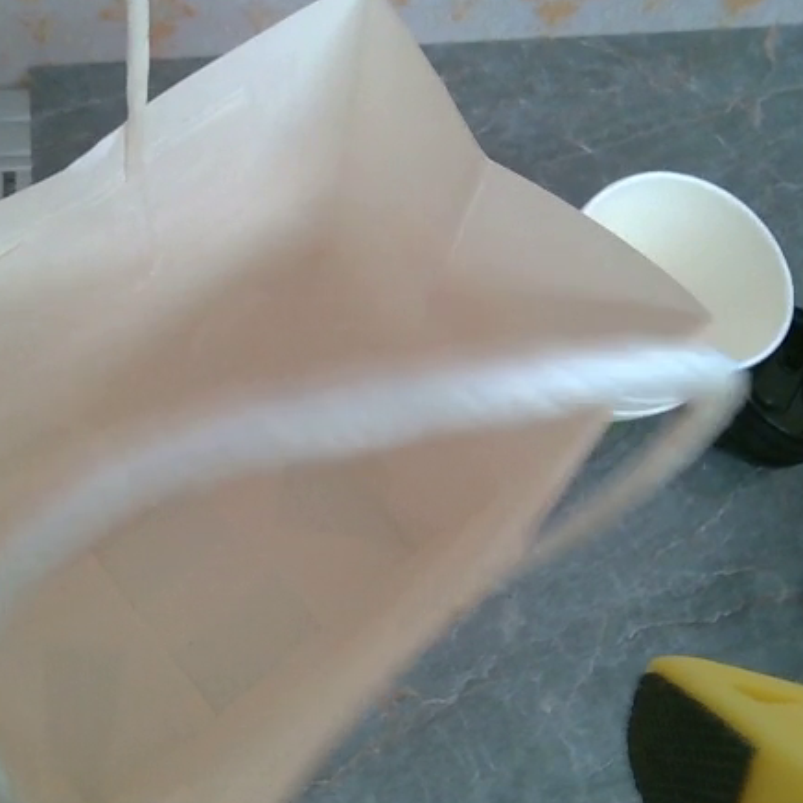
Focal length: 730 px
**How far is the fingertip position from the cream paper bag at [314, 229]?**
about 172 mm

